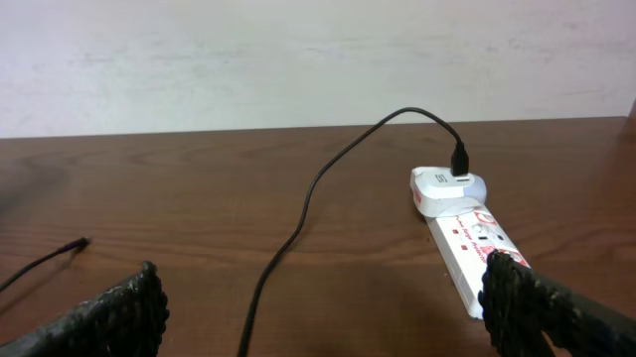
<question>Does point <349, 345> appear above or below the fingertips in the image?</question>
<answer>Below</answer>
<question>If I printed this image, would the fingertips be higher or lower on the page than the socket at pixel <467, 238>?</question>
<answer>Lower</answer>
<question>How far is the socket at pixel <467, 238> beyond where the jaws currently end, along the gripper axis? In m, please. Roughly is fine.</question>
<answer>~0.18 meters</answer>
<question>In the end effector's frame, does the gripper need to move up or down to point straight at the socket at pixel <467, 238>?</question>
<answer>Down</answer>
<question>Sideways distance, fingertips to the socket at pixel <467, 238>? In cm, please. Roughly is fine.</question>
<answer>Right: 14 centimeters</answer>
